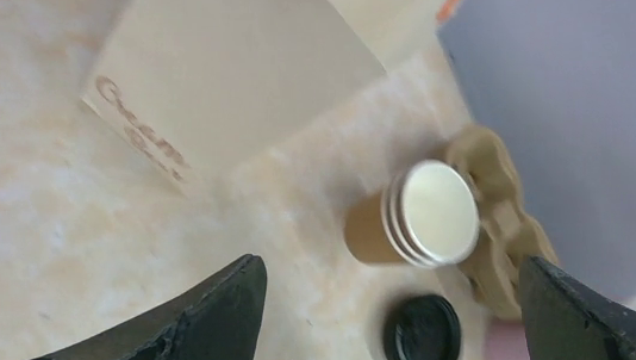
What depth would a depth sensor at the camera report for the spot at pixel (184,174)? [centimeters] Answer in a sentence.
Measured from the camera, the spot at pixel (184,174) is 41.3cm away.
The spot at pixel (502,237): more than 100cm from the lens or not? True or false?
False
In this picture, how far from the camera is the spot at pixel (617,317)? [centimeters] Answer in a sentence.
In camera coordinates, the spot at pixel (617,317) has a depth of 9.1cm.
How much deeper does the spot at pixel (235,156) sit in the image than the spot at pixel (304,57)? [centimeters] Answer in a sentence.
Seen from the camera, the spot at pixel (235,156) lies further off than the spot at pixel (304,57) by about 10.0cm.
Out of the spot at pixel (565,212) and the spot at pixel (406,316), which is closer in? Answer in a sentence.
Depth-wise, of the spot at pixel (565,212) and the spot at pixel (406,316), the nearer is the spot at pixel (406,316).
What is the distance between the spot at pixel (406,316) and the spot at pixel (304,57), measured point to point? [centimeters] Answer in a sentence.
Measured in 3D, the distance from the spot at pixel (406,316) to the spot at pixel (304,57) is 33.0cm.
